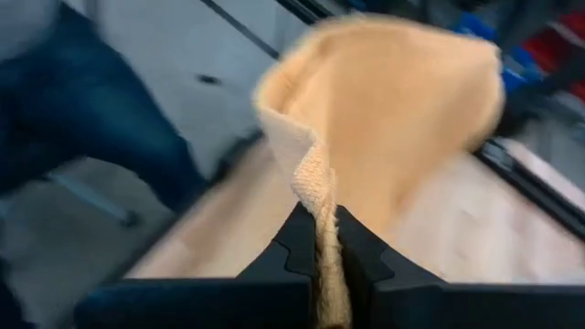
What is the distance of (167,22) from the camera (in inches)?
64.62

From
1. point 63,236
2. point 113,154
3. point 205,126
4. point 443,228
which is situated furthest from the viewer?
point 205,126

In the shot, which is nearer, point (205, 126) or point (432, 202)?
point (432, 202)

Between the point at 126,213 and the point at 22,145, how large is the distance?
463 mm

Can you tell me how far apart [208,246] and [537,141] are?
10.095 ft

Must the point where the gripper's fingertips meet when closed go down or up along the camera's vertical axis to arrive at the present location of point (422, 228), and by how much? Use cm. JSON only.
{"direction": "down", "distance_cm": 9.3}

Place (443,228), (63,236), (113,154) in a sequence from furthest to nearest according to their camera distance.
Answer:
(63,236) → (113,154) → (443,228)

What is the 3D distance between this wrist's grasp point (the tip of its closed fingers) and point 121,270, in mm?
318

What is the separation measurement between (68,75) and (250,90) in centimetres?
104.9

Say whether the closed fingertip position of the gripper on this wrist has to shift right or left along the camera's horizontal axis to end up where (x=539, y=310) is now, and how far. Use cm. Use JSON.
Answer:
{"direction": "right", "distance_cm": 1.9}

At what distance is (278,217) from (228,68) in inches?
54.75

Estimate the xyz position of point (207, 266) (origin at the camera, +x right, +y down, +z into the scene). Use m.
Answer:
(-0.108, 0.126, 0.366)

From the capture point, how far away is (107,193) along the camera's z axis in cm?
109.2

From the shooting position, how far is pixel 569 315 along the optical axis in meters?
0.036

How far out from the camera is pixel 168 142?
699 mm

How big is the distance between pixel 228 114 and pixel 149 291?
150.6cm

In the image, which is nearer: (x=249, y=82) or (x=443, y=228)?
(x=443, y=228)

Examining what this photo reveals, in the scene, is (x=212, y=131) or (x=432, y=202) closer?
(x=432, y=202)

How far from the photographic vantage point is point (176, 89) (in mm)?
1454

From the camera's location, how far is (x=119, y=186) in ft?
3.678

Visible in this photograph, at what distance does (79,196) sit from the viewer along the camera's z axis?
104.9cm

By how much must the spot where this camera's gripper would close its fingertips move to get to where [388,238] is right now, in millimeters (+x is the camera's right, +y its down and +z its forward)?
(143, 102, 372)

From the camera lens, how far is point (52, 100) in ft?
1.996

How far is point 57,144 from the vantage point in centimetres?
68.2

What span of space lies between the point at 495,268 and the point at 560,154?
2.791 meters

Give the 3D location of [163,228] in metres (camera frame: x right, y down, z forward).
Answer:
(-0.163, 0.080, 0.368)

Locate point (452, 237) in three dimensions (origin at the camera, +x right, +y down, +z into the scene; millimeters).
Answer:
(289, 132, 537)
